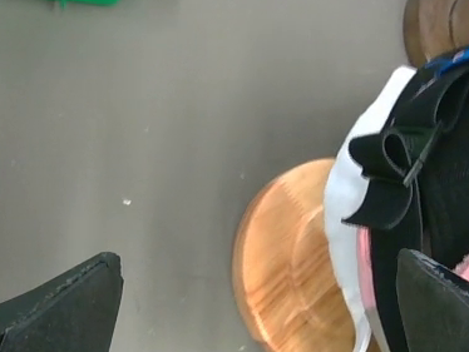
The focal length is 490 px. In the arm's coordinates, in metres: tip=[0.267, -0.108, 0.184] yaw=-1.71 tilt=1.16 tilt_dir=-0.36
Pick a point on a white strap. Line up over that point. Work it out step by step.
White strap: at (358, 274)
Where the gripper would land: (137, 290)
Gap right in the picture: about 0.054 m
Gap up in the picture: about -0.001 m
Picture right, in the arm's axes = (cos(yaw), sin(yaw)) = (cos(-1.71), sin(-1.71)) = (-0.139, -0.990)
Picture up, in the arm's axes = (-sin(yaw), cos(yaw)) = (0.990, -0.139)
Move = gap right * picture right + gap up * picture up = 0.054 * (-0.139, -0.990) + (-0.001) * (0.990, -0.139) = (-0.008, -0.053) m
Target = tip + move = (0.267, -0.108) + (-0.008, -0.053) = (0.259, -0.161) m
Distance to move = sqrt((-0.008)^2 + (-0.053)^2) = 0.054 m
Lined up already (within 0.02 m)? 0.054 >= 0.02, so no
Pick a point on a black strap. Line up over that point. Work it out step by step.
Black strap: at (423, 137)
Where the gripper would land: (137, 290)
Gap right in the picture: about 0.056 m
Gap up in the picture: about 0.044 m
Picture right, in the arm's axes = (cos(yaw), sin(yaw)) = (cos(-1.71), sin(-1.71)) = (-0.139, -0.990)
Picture up, in the arm's axes = (-sin(yaw), cos(yaw)) = (0.990, -0.139)
Move = gap right * picture right + gap up * picture up = 0.056 * (-0.139, -0.990) + 0.044 * (0.990, -0.139) = (0.036, -0.062) m
Target = tip + move = (0.267, -0.108) + (0.036, -0.062) = (0.303, -0.170) m
Distance to move = sqrt(0.036^2 + (-0.062)^2) = 0.072 m
Lined up already (within 0.02 m)? 0.072 >= 0.02, so no
